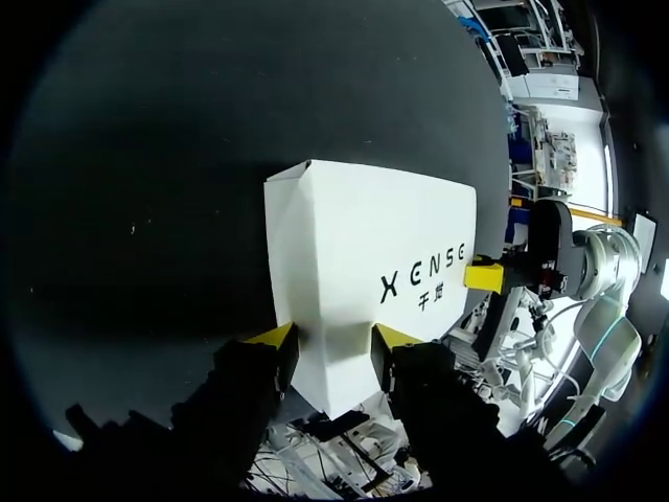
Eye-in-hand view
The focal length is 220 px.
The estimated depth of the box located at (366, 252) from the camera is 0.105 metres.
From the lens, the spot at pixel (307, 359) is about 0.108 metres away.
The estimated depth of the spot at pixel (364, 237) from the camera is 0.102 metres.
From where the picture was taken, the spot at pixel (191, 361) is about 0.097 metres away.
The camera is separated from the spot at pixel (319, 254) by 0.088 metres.
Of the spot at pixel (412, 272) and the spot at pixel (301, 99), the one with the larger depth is the spot at pixel (412, 272).
